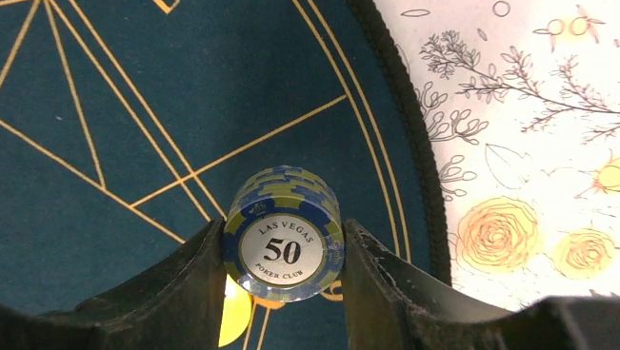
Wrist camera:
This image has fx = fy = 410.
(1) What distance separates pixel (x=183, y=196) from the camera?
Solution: ~183 mm
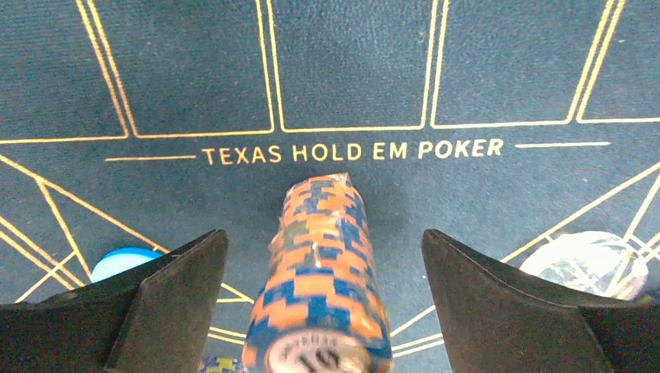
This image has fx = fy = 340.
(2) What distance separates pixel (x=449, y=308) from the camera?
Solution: ~116 mm
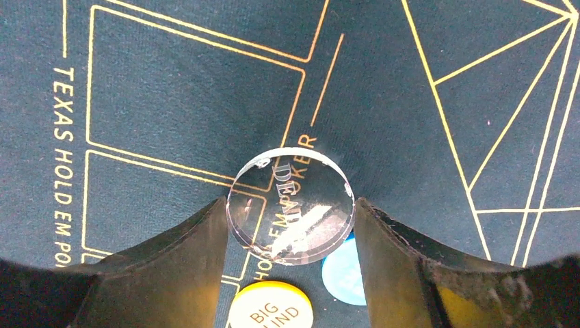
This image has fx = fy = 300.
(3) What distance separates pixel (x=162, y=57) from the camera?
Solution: ~123 mm
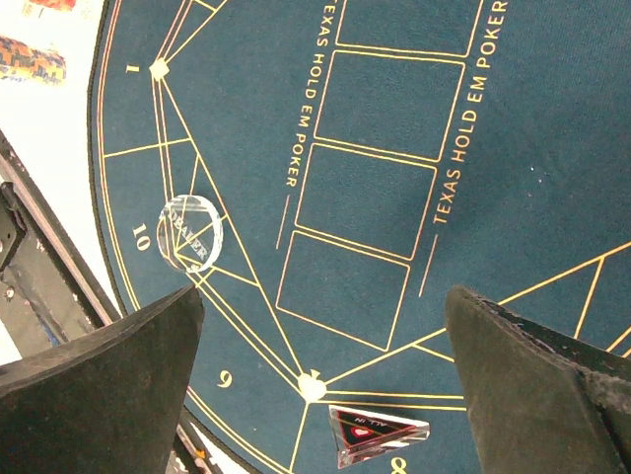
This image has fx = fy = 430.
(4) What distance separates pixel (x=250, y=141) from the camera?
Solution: ~323 mm
